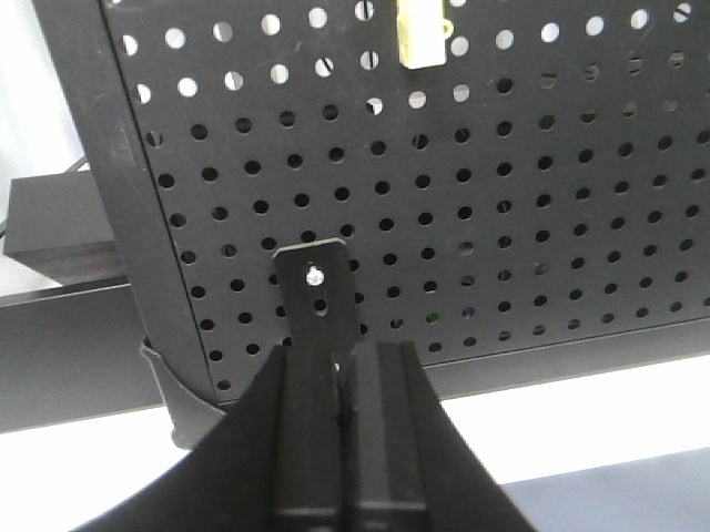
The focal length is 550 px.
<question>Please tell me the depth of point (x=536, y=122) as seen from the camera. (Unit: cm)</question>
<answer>About 20.2 cm from the camera.</answer>
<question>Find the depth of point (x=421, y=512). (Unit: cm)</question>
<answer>About 6.7 cm from the camera.</answer>
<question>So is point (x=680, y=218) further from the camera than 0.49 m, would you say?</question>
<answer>no</answer>
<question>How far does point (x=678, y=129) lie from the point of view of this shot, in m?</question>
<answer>That's 0.208 m.</answer>
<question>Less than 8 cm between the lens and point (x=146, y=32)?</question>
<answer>no</answer>
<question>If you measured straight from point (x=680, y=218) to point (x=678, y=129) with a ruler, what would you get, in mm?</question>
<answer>It's about 39 mm.</answer>
